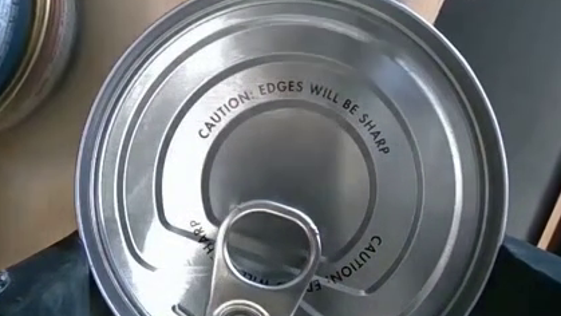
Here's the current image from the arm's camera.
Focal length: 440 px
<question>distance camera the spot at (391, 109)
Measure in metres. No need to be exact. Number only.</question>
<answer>0.09</answer>
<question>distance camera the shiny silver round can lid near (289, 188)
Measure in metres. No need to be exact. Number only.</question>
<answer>0.09</answer>
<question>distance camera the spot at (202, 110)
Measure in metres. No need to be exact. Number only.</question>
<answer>0.09</answer>
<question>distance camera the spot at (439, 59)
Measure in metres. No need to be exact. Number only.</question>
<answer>0.08</answer>
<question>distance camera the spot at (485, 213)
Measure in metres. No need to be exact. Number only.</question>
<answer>0.08</answer>
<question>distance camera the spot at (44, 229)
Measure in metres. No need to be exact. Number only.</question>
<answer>0.16</answer>
